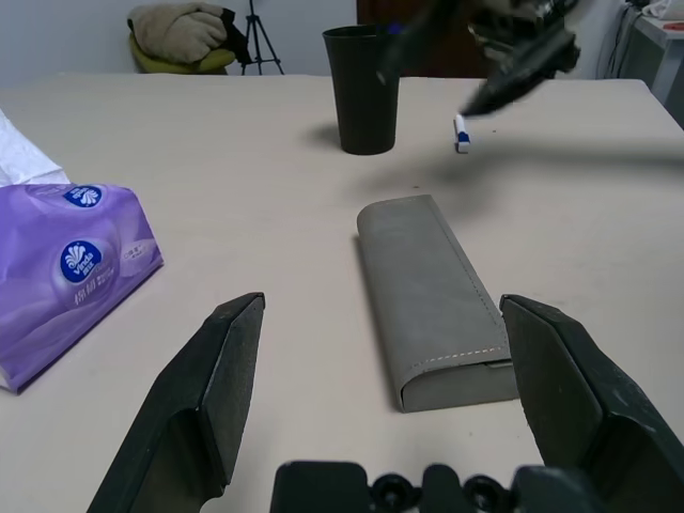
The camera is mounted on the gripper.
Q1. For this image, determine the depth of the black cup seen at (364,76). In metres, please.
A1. Around 0.392 metres.

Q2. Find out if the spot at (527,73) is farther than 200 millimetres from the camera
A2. Yes.

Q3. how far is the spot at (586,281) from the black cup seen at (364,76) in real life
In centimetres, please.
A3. Around 26.3 centimetres.

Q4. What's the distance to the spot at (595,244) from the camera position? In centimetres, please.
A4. Around 28.5 centimetres.

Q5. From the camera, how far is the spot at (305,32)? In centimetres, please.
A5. Around 219.9 centimetres.

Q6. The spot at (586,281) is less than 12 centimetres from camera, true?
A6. No.

